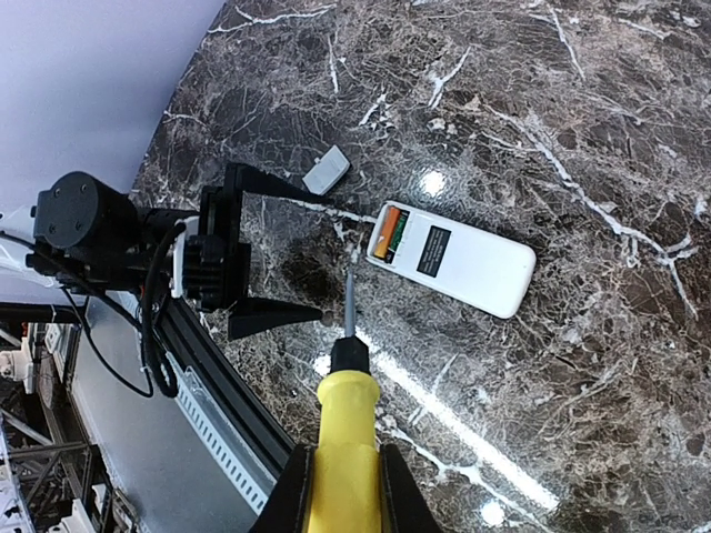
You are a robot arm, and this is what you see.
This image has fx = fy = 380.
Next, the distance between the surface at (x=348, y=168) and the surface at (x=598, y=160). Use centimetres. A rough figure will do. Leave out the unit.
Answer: 22
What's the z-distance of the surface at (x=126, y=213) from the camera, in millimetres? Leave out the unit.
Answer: 251
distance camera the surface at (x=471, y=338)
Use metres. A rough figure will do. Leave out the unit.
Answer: 0.28
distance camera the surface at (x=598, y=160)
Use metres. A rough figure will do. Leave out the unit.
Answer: 0.23
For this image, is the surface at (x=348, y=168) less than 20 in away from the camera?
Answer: Yes.
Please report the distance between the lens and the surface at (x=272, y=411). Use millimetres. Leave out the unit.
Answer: 379
